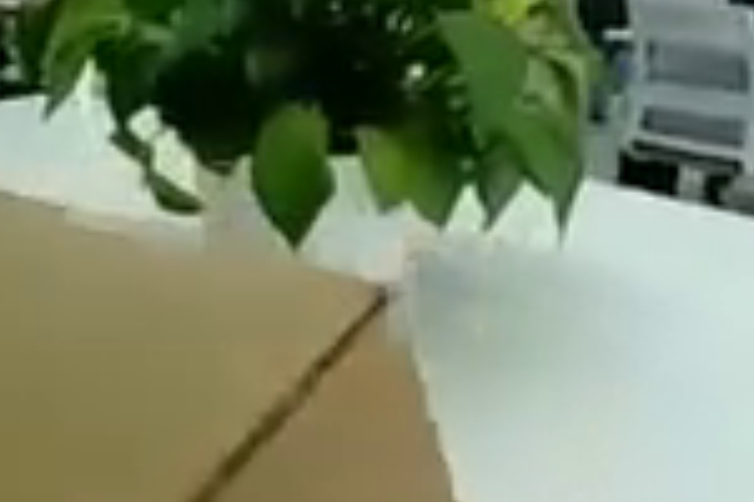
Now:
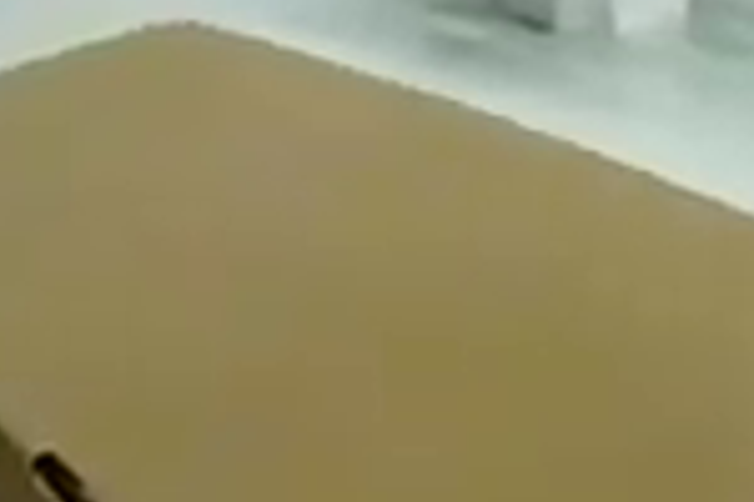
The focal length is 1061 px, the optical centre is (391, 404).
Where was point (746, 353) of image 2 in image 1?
out of view
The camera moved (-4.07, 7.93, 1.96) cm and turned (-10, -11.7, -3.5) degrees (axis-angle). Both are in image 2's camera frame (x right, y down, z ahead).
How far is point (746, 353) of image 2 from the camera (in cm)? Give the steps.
Same point in image 1: out of view, so can't triangulate
Depth by eye ~ 16.6 cm
